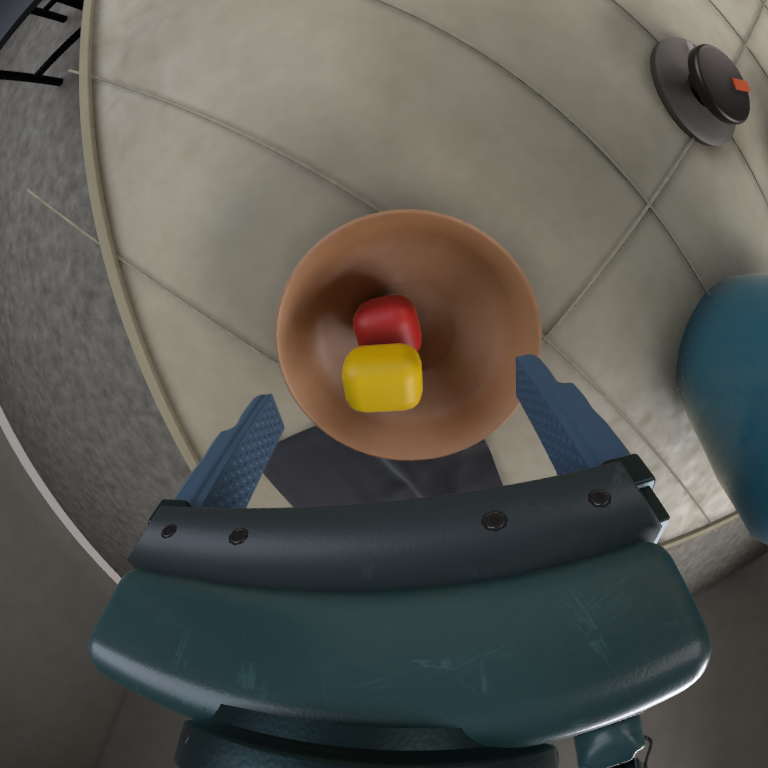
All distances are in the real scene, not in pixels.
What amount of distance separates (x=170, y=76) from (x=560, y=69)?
0.290m

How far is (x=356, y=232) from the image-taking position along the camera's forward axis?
175 millimetres

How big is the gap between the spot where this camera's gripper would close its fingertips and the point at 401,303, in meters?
0.069

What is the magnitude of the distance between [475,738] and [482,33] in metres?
0.305

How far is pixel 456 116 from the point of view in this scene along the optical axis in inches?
6.76

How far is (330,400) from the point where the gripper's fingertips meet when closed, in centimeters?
9.5

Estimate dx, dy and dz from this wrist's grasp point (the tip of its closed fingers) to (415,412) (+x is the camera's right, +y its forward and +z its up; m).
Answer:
(0.019, 0.099, -0.016)

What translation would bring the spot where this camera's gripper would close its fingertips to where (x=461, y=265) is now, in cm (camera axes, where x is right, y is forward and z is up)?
(4.5, 5.1, 7.9)

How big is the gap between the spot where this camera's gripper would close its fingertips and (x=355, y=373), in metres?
0.033

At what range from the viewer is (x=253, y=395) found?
27.8 centimetres

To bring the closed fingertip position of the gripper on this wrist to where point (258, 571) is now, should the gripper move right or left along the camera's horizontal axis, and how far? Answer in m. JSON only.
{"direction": "left", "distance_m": 0.027}

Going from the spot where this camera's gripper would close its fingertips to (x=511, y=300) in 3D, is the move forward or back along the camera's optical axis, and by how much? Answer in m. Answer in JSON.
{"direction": "forward", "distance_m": 0.043}

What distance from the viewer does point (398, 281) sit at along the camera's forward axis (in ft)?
0.723

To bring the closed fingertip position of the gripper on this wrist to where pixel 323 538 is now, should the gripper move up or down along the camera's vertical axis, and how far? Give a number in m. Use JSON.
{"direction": "down", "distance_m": 0.024}

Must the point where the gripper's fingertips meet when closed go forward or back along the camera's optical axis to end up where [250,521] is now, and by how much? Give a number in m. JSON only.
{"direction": "back", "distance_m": 0.087}

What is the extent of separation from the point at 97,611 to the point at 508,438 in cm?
397.1

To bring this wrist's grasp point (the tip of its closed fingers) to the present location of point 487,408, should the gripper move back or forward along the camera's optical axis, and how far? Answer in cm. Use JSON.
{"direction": "forward", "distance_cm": 7.3}

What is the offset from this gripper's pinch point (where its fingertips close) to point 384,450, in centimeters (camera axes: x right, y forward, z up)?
(-0.4, 8.1, -4.1)

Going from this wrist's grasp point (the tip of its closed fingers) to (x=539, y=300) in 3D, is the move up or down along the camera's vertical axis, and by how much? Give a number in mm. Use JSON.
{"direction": "up", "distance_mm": 64}

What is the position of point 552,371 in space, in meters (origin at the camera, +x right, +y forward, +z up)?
(0.132, 0.248, 0.010)
